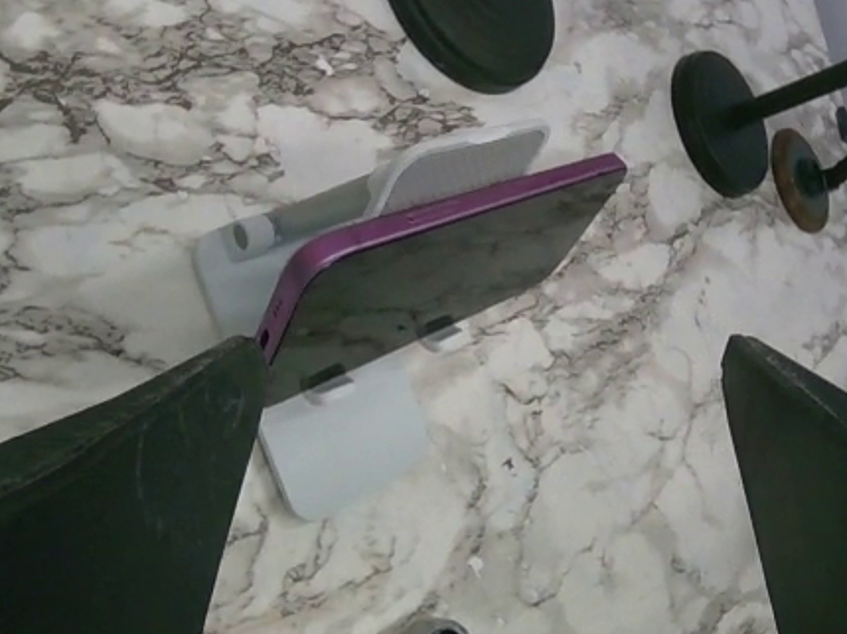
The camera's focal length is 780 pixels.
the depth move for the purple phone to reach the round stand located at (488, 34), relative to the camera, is farther
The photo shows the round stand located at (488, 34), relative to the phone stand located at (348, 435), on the right.
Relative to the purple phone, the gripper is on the right.
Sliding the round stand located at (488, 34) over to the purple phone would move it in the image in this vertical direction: down.
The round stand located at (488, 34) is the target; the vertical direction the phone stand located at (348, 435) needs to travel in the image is up.
